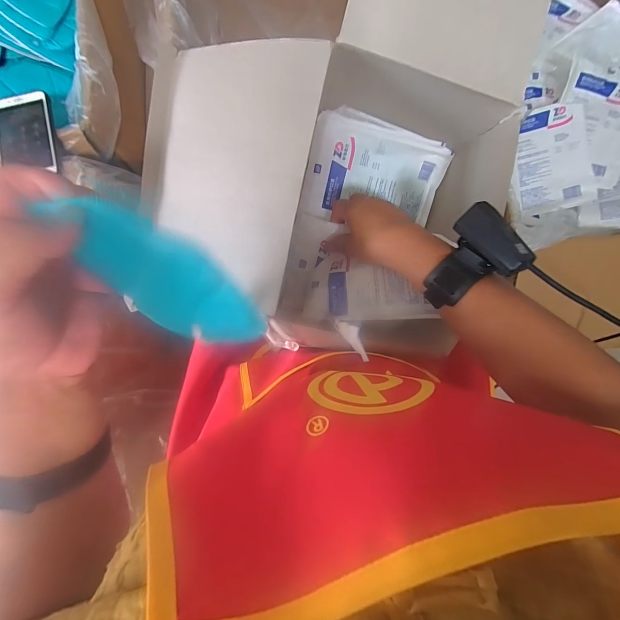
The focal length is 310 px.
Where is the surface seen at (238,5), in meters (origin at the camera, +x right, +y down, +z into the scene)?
(-0.171, -0.726, 0.737)

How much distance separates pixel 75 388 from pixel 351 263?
0.983 feet

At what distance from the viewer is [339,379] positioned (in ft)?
0.726

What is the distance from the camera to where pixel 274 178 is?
30.3 centimetres

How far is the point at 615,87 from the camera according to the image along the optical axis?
500 millimetres

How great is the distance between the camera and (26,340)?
16.0cm

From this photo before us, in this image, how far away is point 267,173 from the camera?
0.304 metres

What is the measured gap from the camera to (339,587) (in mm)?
108

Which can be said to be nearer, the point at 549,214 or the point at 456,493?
the point at 456,493

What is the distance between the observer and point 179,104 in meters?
0.344

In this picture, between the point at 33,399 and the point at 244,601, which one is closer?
the point at 244,601

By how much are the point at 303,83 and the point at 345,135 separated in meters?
0.132

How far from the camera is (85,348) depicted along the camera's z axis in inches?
7.57

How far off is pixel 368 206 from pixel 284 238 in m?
0.106

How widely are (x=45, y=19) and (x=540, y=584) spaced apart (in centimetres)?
88.1

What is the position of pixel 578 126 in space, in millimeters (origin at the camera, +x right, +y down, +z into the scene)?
(433, -296, 498)

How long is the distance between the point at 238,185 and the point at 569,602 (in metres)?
0.351

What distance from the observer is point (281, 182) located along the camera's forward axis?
29.9 cm

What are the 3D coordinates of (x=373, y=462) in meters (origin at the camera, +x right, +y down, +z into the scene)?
(0.029, 0.070, 0.142)

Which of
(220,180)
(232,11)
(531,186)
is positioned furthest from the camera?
(232,11)

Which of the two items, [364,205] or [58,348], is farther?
[364,205]

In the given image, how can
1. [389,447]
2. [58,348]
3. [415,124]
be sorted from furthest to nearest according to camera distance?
[415,124], [58,348], [389,447]

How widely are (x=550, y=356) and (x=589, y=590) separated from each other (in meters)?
0.157
